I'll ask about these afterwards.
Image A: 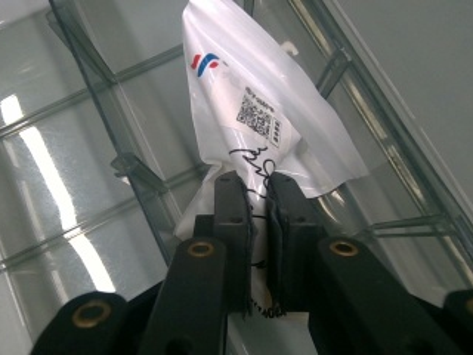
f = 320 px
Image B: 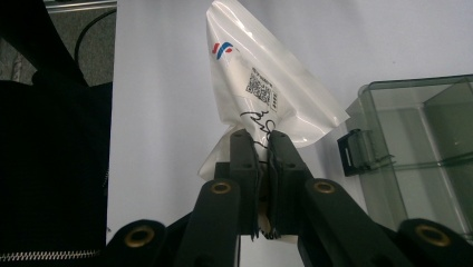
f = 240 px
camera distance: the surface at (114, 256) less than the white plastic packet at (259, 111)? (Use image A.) No.
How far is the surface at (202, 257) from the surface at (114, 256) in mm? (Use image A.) 61 mm.
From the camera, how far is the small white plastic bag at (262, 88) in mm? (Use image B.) 89 mm.
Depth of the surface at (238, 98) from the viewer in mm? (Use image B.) 87 mm.
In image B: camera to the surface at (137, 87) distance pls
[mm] 194 mm.
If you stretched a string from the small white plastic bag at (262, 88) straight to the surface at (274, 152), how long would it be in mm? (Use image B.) 25 mm.
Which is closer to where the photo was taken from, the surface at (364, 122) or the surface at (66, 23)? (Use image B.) The surface at (364, 122).
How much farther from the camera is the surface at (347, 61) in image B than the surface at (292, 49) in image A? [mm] 76 mm.
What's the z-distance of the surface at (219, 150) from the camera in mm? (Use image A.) 86 mm.
